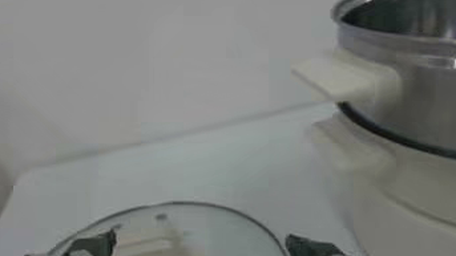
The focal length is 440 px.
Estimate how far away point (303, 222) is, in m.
0.470
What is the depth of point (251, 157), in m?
0.614
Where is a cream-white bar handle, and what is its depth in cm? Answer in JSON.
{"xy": [350, 78], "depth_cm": 29.1}
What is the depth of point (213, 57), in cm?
68.1
